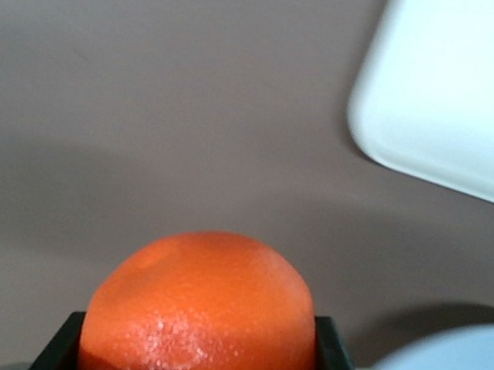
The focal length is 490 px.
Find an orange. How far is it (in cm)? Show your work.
Pixel: (196, 356)
Endpoints: (79, 347), (314, 347)
Size in pixels = 314 - 79 = 235 px
True size ≈ 6.5 cm
Distance from the camera = focal length × true size / size in pixels = 490 × 6.5 / 235 = 13.6 cm
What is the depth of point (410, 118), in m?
0.296
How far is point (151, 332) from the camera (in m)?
0.126
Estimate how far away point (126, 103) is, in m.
0.303
